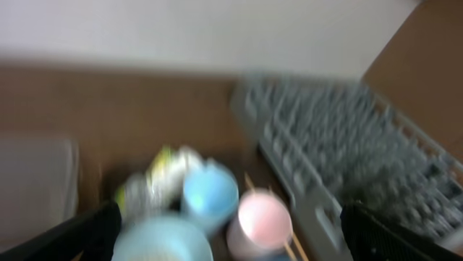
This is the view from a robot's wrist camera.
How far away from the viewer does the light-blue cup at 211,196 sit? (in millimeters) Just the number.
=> 353
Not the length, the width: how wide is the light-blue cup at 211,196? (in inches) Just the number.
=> 3.4
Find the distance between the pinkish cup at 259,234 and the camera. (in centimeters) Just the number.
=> 31.6
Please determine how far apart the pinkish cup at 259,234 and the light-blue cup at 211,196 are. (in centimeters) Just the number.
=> 8.8
